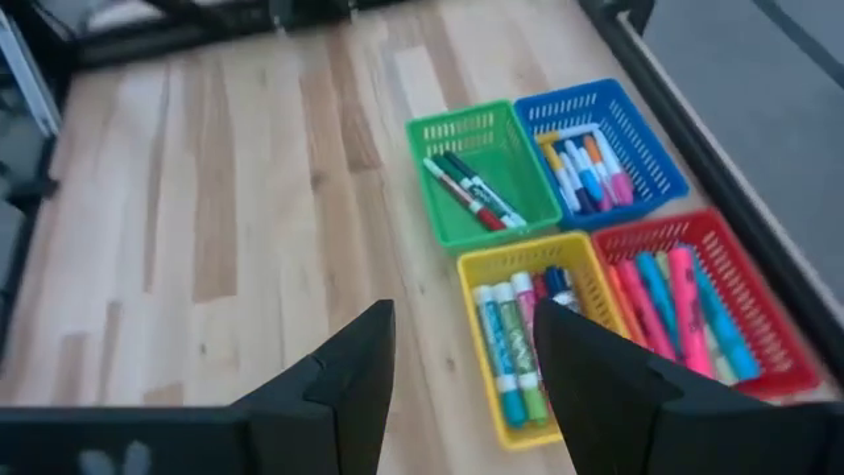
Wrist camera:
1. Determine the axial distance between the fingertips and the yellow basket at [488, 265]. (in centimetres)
24.4 centimetres
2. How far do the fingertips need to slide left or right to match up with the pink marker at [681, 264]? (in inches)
right: 8.3 inches
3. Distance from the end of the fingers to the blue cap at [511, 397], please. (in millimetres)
260 millimetres
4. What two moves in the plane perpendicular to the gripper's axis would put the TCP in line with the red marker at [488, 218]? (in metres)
right: 0.054 metres; down: 0.074 metres
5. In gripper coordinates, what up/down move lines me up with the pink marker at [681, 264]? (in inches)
down: 3.6 inches
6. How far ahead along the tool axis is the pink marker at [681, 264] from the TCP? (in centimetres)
23.9 centimetres
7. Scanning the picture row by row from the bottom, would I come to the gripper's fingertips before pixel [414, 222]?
yes
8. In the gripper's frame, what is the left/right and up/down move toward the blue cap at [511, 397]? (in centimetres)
right: 5.9 centimetres; down: 18.1 centimetres
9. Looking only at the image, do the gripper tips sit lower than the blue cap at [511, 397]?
no
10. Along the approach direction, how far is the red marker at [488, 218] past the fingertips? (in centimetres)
31.1 centimetres
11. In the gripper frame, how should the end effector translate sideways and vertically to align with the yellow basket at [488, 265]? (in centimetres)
right: 4.5 centimetres; down: 9.6 centimetres
